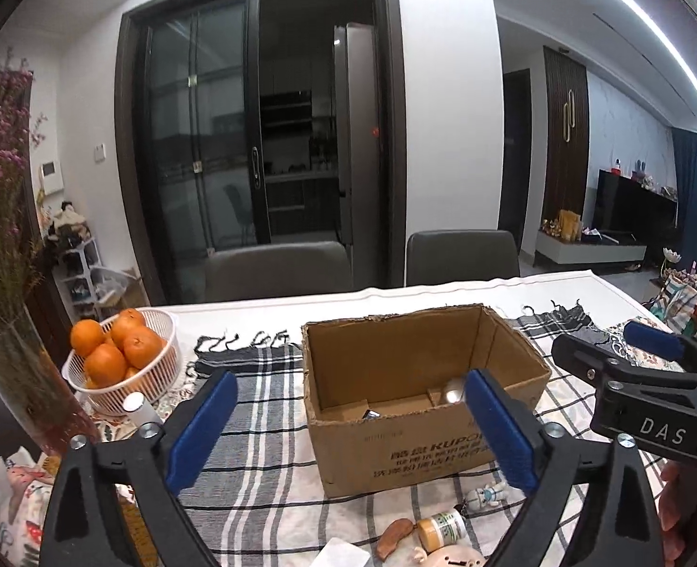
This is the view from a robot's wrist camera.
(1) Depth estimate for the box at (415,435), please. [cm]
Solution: 21.6 cm
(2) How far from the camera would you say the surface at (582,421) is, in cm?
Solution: 29.9 cm
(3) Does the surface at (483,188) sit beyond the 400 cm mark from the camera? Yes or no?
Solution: No
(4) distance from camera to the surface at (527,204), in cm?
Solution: 258.2 cm
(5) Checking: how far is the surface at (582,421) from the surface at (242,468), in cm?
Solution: 49.3 cm
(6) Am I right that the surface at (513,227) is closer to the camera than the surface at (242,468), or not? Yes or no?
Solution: No
